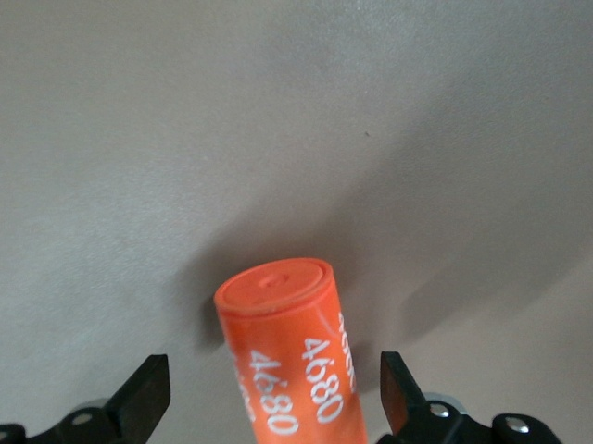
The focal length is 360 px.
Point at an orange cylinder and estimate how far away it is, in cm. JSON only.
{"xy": [281, 318], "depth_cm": 11.7}
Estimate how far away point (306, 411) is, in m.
0.12
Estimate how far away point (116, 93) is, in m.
0.14
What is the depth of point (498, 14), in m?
0.14
